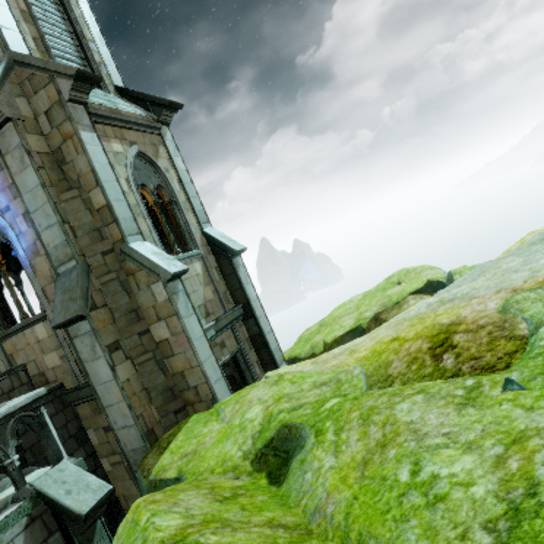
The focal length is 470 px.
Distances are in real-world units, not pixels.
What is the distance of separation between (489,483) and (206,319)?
9.71 metres

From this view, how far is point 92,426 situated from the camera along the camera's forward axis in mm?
10648

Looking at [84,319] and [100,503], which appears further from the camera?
[84,319]

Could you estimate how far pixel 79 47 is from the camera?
13562 millimetres

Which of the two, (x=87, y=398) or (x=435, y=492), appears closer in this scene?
(x=435, y=492)

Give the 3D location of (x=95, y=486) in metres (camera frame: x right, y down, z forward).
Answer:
(-2.66, 3.24, 6.45)

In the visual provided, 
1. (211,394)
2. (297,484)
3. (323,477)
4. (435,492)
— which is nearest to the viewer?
(435,492)

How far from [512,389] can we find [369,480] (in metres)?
1.50

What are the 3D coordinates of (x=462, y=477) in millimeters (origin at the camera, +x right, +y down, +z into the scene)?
(1355, 1501, 3486)

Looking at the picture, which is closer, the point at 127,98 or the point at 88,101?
the point at 88,101

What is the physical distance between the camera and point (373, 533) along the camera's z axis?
11.8 feet

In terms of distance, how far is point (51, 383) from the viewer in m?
10.8

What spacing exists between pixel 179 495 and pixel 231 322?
7939 mm

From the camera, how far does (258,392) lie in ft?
26.1

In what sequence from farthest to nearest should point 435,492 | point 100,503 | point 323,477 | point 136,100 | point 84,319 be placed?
1. point 136,100
2. point 84,319
3. point 100,503
4. point 323,477
5. point 435,492

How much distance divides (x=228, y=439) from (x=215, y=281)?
23.5 feet

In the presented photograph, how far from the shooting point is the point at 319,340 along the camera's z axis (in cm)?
1575

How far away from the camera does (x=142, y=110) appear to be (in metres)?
13.9

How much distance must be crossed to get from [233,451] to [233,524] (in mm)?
2293

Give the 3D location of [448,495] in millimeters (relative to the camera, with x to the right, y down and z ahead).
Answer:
(1246, 1619, 3439)

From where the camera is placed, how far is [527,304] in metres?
5.82

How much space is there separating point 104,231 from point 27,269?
210 cm

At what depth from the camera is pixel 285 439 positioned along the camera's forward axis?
6077 millimetres
